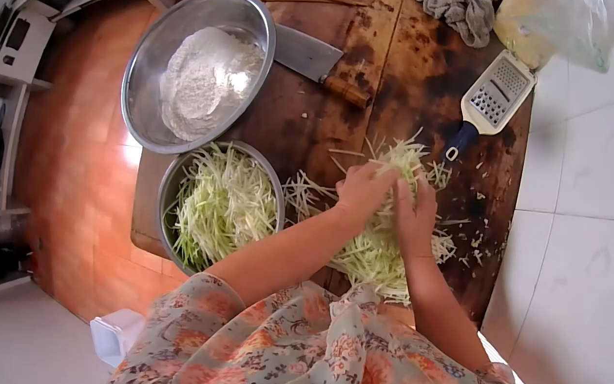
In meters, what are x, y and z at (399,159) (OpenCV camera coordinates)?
(0.134, -0.050, 0.425)

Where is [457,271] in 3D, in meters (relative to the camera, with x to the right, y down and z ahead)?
(0.264, 0.138, 0.468)

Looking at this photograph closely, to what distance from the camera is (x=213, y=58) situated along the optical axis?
50.4 centimetres

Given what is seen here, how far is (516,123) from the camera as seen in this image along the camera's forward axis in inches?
17.75

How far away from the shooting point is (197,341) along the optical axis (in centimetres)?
20.9

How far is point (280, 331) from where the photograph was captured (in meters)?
0.223

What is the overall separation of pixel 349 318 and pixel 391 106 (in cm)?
40.2

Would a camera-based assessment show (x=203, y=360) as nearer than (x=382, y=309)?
Yes

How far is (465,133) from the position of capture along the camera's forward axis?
1.521 feet

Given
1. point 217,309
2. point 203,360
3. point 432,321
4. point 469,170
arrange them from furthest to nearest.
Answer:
point 469,170, point 432,321, point 217,309, point 203,360

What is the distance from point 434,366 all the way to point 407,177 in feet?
0.909

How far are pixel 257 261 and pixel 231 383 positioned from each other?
16.1cm

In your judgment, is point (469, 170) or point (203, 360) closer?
point (203, 360)

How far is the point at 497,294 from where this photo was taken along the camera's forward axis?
441mm

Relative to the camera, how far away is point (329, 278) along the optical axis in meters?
0.503

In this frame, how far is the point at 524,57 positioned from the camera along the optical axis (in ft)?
1.380

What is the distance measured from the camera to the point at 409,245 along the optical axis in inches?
14.81

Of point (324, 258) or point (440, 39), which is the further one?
point (440, 39)

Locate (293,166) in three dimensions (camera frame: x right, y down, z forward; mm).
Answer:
(-24, -44, 514)

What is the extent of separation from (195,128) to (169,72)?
0.161 metres

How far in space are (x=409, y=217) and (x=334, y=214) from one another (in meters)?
0.106

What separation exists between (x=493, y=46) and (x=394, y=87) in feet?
0.748

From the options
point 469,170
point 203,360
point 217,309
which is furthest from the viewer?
point 469,170
